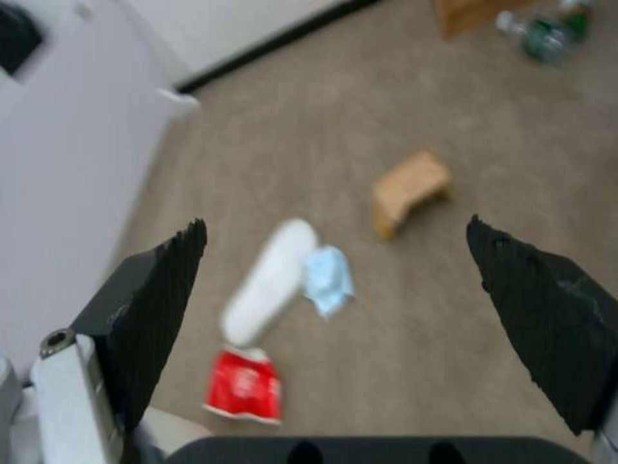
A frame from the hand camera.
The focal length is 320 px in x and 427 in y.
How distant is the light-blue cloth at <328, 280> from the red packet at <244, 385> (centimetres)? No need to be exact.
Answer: approximately 23 centimetres
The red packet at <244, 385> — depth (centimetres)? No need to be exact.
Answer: approximately 61 centimetres
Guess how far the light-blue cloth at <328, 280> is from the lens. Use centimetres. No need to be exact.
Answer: approximately 65 centimetres
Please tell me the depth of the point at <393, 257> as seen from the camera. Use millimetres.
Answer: approximately 649 millimetres
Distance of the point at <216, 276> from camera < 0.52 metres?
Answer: nope
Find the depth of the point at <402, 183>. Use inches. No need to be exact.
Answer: approximately 25 inches
